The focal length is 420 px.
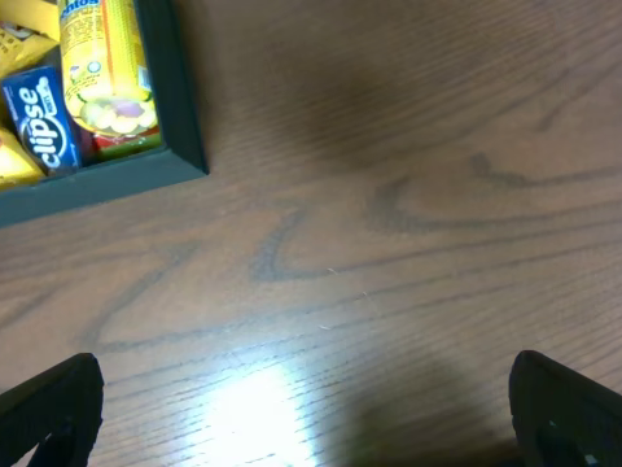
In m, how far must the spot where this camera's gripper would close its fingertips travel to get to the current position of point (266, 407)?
0.225

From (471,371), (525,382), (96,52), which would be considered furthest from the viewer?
(471,371)

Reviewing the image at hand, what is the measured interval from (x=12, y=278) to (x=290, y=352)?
217mm

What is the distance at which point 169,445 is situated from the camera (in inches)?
11.81

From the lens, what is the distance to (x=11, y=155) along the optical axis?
25.0 centimetres

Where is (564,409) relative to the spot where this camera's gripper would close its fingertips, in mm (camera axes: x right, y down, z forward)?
(47, -4, -21)

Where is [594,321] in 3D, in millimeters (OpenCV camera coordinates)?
(197, 61, 296)

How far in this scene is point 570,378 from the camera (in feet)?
0.254

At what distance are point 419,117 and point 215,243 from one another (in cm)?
17.5

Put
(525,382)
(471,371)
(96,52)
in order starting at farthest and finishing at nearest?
1. (471,371)
2. (96,52)
3. (525,382)

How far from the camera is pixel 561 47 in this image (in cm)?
30.7

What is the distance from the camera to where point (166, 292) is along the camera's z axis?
30.6 cm

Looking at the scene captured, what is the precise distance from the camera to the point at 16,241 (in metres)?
0.311

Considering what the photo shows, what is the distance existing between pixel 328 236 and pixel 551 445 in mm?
231

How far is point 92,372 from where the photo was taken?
0.302 feet

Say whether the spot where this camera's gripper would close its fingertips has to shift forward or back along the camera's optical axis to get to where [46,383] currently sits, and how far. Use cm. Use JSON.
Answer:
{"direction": "back", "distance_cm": 1.7}

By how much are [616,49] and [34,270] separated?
1.503 feet

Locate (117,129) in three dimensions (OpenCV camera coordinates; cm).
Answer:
(-12.4, -6.7, 26.4)

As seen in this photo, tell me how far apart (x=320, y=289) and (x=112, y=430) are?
18.3 centimetres

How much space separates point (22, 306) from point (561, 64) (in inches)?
17.18

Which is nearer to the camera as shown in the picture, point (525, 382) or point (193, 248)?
point (525, 382)

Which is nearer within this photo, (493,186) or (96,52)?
(96,52)

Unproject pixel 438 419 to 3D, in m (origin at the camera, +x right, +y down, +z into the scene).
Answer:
(0.089, 0.130, 0.296)

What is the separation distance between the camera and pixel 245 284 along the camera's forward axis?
0.305m

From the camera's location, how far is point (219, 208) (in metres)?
0.308

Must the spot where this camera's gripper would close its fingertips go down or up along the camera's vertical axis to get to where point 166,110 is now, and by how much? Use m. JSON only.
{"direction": "up", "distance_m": 0.106}
